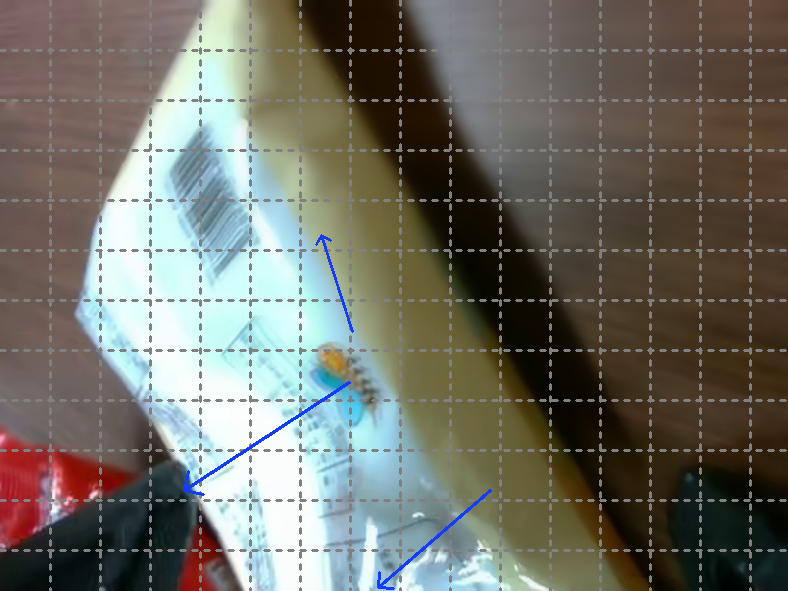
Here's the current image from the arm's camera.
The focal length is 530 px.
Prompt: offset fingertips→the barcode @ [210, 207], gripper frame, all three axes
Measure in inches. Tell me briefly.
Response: Travel 1.6 inches to the left, 1.8 inches up and 1.0 inches forward.

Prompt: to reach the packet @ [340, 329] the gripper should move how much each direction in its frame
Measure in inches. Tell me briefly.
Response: Move 0.6 inches to the left, 1.1 inches up and 0.3 inches forward.

